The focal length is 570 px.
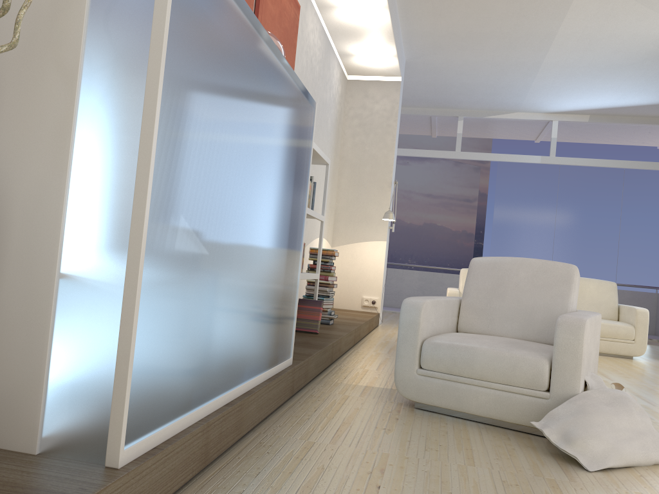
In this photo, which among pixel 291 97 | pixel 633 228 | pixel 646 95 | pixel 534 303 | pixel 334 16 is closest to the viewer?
pixel 291 97

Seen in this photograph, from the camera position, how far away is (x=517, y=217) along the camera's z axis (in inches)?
376

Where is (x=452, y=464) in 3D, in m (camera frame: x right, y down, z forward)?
(0.46, 0.82, 2.15)

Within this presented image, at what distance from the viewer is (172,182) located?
59.7 inches

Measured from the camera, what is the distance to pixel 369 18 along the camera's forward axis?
19.0 feet

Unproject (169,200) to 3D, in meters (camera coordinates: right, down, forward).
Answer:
(-0.42, -0.12, 1.51)

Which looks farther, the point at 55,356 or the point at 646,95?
the point at 646,95

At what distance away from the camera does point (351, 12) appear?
18.6 ft

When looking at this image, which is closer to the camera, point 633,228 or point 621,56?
point 621,56

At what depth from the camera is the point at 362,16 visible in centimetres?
575

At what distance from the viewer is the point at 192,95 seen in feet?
5.22

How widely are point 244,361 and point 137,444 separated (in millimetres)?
808

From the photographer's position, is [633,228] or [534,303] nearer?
[534,303]

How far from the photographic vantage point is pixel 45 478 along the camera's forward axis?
1.28 metres

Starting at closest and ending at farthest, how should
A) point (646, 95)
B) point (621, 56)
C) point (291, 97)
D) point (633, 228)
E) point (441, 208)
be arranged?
1. point (291, 97)
2. point (621, 56)
3. point (646, 95)
4. point (633, 228)
5. point (441, 208)

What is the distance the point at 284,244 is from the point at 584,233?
801cm

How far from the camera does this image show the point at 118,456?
1371 millimetres

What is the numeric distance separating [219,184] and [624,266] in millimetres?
8995

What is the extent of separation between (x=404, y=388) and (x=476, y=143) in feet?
49.8

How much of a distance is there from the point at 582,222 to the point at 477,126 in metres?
2.54

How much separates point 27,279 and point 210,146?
630 millimetres

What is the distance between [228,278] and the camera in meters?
1.98

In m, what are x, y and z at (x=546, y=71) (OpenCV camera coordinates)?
(2.92, -2.36, 7.68)
